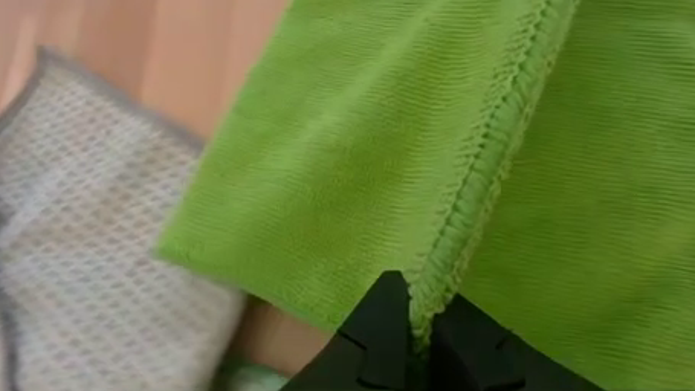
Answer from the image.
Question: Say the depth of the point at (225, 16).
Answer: 259 millimetres.

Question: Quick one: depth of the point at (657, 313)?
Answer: 159 millimetres.

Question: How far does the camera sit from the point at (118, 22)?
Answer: 279 millimetres.

